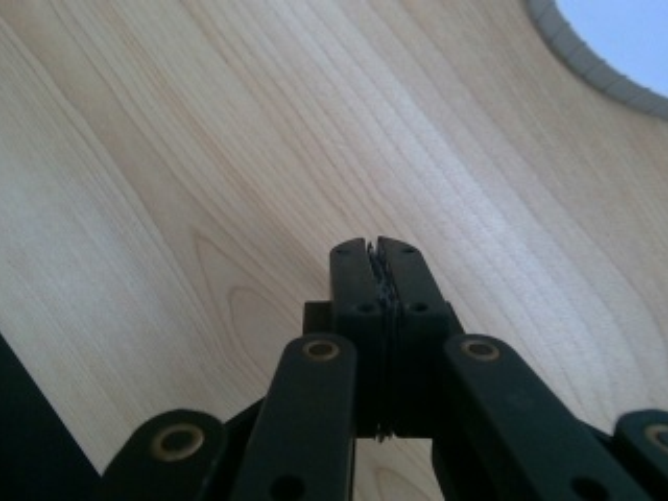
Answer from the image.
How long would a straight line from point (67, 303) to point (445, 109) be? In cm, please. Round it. Somewhere around 19 cm.
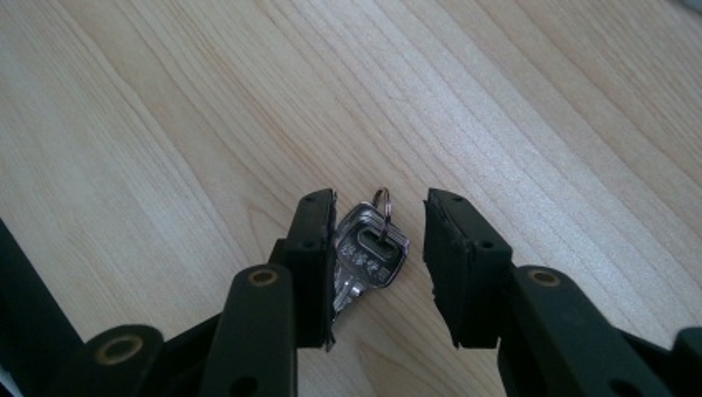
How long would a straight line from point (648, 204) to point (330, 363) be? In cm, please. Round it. Somewhere around 13 cm.
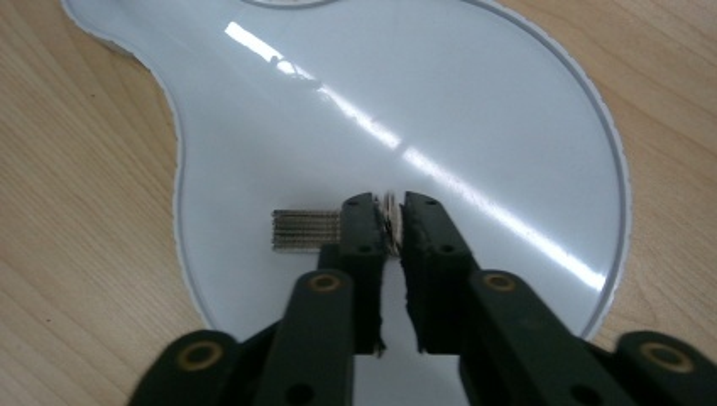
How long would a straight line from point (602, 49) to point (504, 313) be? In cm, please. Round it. Somewhere around 13 cm.
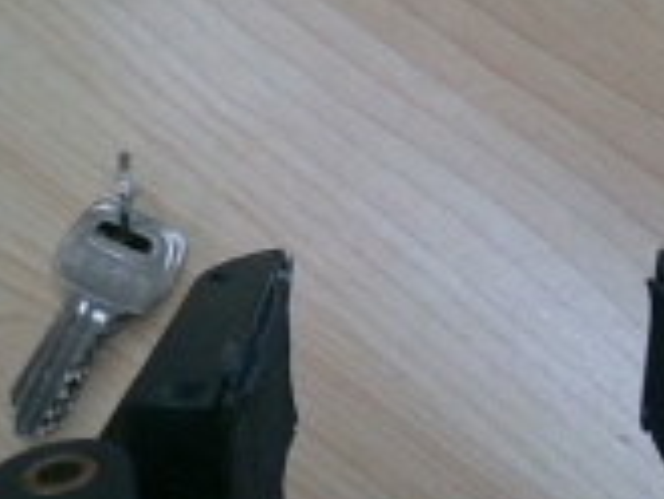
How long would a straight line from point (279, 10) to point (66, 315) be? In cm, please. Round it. Somewhere around 9 cm.
